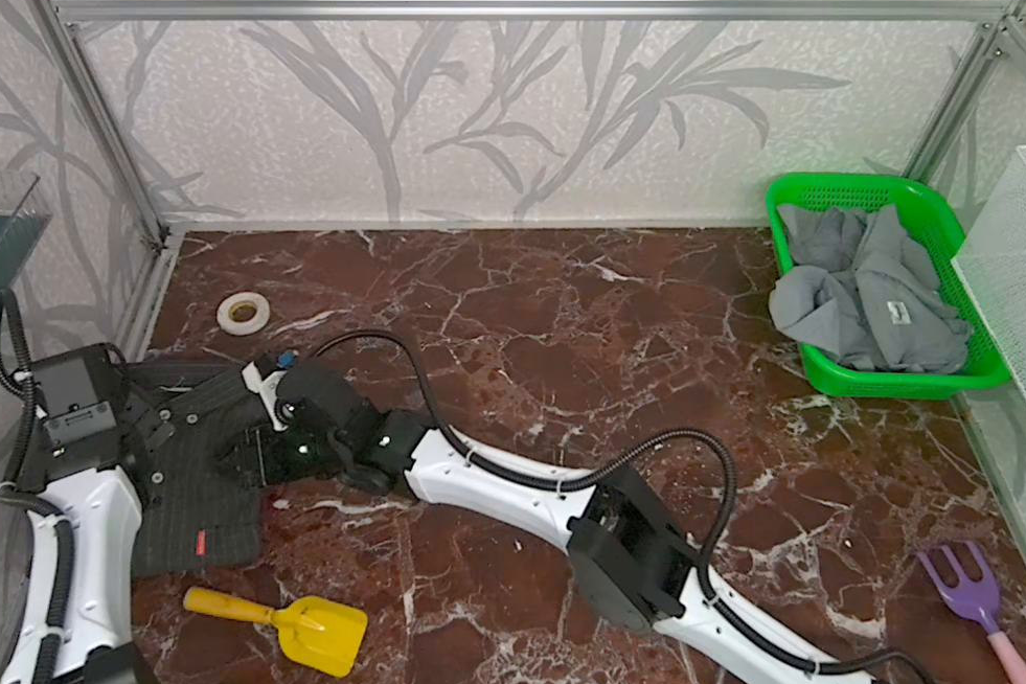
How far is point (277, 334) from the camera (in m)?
1.12
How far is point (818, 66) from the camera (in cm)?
107.9
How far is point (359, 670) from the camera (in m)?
0.82
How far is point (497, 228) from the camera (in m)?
1.26
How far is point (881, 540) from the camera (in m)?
0.92
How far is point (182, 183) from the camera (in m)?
1.22
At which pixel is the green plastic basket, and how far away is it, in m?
(878, 301), 1.048 m
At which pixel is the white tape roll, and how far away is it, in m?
(246, 313), 1.142 m
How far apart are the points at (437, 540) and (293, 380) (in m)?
0.29
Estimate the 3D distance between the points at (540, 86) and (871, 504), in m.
0.70
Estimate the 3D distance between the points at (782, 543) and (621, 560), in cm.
38.4
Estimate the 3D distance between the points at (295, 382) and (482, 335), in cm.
39.5
